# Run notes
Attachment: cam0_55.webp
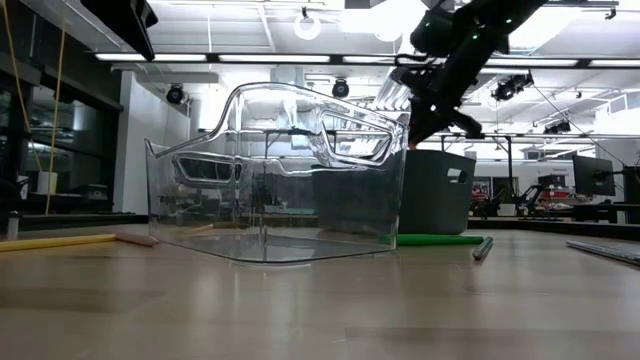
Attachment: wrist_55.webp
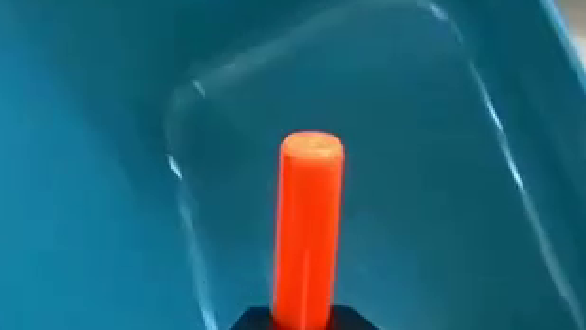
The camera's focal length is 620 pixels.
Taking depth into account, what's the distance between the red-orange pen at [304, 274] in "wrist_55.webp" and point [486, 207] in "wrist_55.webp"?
Approximately 0.179 metres
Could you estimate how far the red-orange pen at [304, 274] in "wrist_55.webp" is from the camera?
Approximately 0.096 metres
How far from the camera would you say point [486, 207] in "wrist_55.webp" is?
Approximately 0.258 metres
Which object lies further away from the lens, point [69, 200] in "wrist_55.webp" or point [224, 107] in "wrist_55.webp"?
Point [224, 107] in "wrist_55.webp"
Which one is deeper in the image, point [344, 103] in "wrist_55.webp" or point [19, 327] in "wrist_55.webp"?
Point [344, 103] in "wrist_55.webp"
